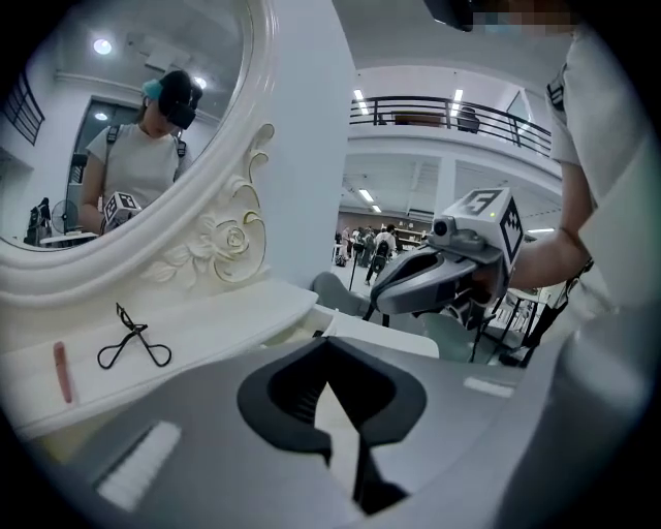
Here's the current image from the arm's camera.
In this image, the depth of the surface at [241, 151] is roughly 0.201 meters.
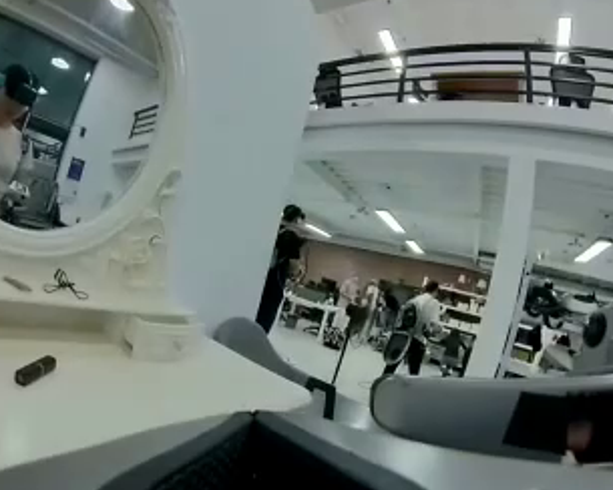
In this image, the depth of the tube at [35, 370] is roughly 0.294 meters.
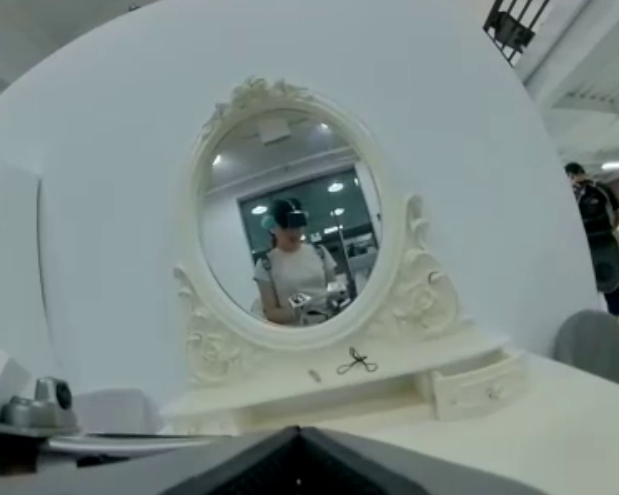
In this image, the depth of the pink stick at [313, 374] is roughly 0.476 meters.
